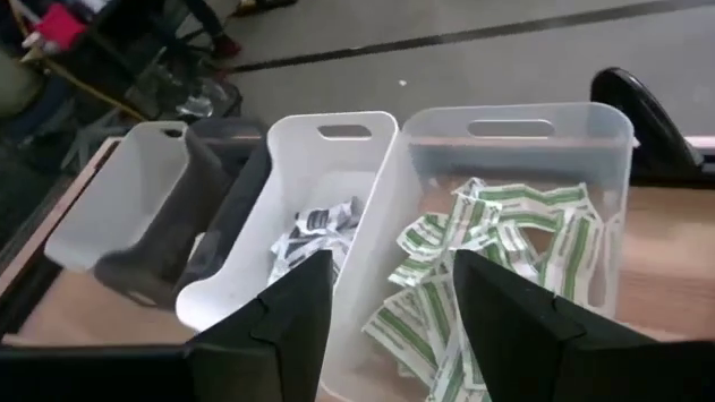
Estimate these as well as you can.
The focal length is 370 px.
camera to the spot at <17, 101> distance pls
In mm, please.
2383
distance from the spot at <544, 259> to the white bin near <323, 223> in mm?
181
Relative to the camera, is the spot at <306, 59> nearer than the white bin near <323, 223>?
no
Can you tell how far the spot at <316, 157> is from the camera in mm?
370
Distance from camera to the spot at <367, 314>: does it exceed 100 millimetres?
yes
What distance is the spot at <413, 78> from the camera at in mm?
1719
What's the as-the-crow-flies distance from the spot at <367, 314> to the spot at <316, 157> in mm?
180
